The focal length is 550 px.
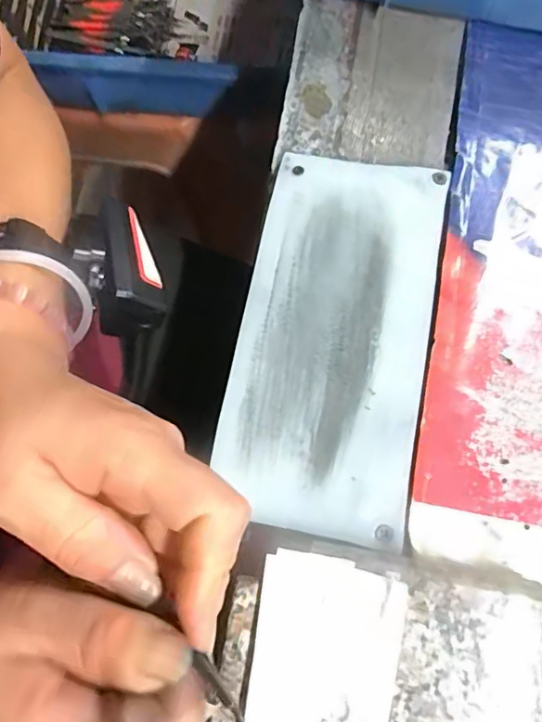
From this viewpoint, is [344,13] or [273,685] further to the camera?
[344,13]

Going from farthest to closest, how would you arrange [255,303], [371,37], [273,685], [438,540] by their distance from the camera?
1. [371,37]
2. [255,303]
3. [438,540]
4. [273,685]

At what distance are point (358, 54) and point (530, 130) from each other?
0.360ft

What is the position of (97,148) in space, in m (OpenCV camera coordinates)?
(-0.183, -0.224, 0.577)

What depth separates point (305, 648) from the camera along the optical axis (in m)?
0.221

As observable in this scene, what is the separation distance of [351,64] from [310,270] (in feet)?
0.455

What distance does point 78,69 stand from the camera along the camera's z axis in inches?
18.52

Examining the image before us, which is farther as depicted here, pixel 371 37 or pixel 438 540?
pixel 371 37

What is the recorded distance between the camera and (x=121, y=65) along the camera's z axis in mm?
463

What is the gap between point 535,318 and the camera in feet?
0.927

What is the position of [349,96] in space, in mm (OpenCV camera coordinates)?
(46, -155, 322)

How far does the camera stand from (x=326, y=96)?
0.323m

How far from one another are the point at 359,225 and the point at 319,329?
6.2 cm

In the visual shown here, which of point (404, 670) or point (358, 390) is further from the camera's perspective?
point (358, 390)

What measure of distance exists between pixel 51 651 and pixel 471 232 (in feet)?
0.871

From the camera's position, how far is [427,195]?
29.7cm

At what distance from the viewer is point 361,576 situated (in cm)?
22.4

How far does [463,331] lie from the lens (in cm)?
28.0

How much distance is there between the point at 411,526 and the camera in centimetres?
25.5

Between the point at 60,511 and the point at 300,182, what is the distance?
0.208 m

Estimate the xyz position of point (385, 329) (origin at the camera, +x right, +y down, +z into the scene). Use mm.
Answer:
(58, -16, 275)

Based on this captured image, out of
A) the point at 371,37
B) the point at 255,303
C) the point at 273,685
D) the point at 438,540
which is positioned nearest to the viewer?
the point at 273,685
